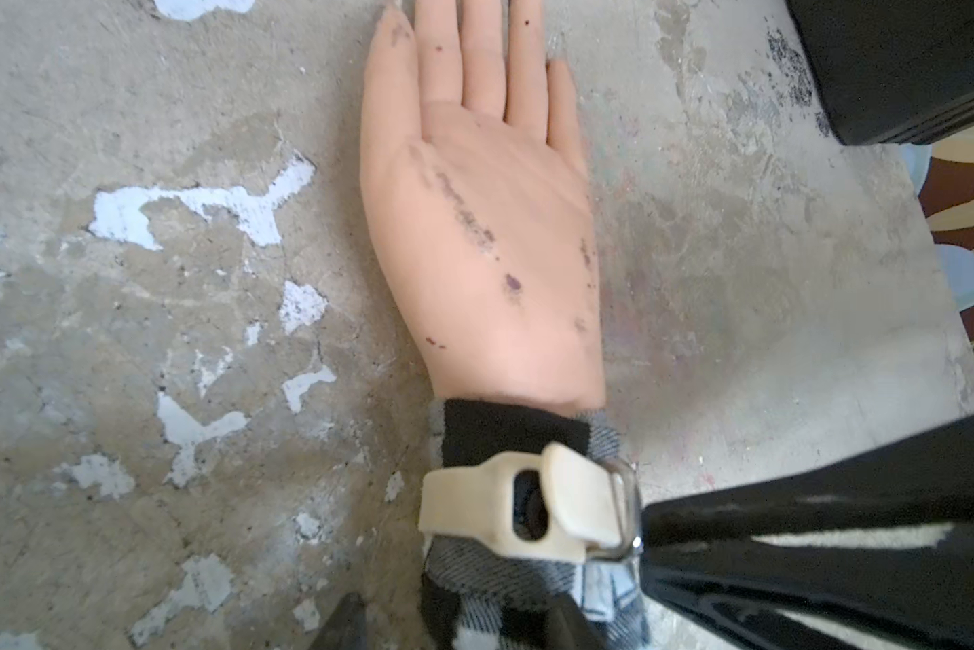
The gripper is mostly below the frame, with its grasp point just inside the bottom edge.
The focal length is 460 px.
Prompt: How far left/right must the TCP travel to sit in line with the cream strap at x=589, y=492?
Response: Should be 1.1 in to the right.

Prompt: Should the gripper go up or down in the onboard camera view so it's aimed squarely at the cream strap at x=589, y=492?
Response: Up, as the camera sees it.

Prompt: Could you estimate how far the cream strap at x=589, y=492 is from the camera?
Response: Approximately 4.0 in.

